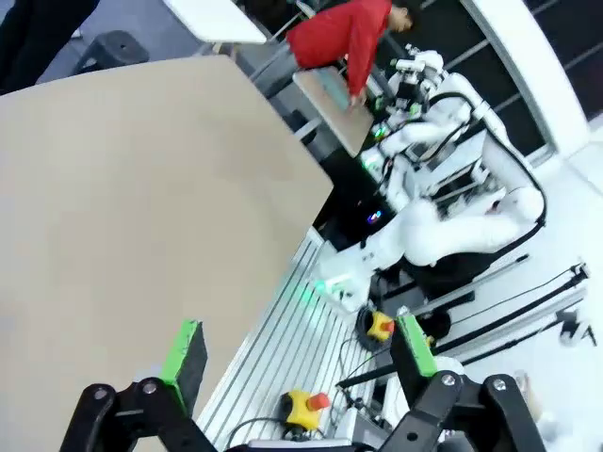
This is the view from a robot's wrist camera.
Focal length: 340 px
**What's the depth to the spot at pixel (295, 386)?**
31.1in

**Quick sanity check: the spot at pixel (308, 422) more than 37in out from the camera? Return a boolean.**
false

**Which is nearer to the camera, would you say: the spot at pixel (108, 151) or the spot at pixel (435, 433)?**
the spot at pixel (435, 433)

